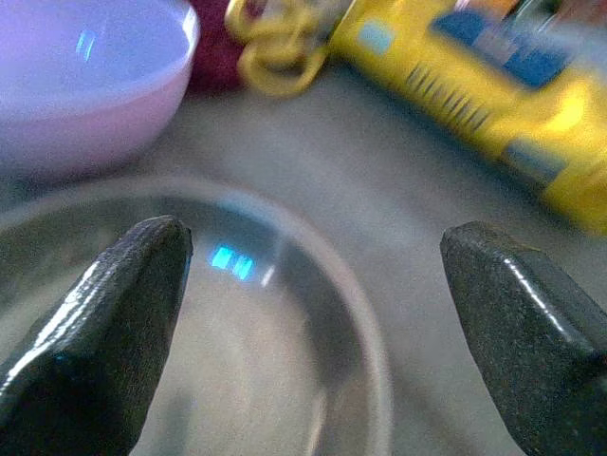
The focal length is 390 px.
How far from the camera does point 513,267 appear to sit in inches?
2.66

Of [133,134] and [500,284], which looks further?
[133,134]

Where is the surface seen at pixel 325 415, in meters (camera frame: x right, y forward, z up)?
(0.007, 0.130, -0.066)

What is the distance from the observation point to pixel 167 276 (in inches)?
3.17

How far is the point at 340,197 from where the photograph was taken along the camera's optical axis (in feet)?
0.746

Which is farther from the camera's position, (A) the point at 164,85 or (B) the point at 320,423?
(A) the point at 164,85

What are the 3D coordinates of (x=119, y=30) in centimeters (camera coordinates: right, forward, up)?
(-10.7, 22.1, 11.0)

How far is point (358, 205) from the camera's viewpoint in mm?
226

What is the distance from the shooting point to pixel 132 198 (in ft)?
0.525

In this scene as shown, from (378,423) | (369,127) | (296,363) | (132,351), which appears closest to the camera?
(132,351)

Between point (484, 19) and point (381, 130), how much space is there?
0.361 feet

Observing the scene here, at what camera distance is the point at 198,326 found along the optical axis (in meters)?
0.150

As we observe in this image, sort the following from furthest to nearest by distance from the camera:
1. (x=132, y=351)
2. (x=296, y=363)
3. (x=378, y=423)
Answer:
(x=296, y=363), (x=378, y=423), (x=132, y=351)

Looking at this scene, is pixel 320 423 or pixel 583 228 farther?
pixel 583 228

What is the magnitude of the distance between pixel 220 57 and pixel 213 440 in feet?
0.733

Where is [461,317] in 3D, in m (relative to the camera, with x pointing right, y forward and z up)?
(0.036, 0.088, -0.022)

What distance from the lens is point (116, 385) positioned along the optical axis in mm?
61

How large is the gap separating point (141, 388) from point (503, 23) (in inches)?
12.88

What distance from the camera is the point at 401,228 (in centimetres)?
22.1

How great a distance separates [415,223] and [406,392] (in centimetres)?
10.1

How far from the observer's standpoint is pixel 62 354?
0.053 m

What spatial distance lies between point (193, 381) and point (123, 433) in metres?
0.079

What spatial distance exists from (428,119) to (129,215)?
8.64 inches
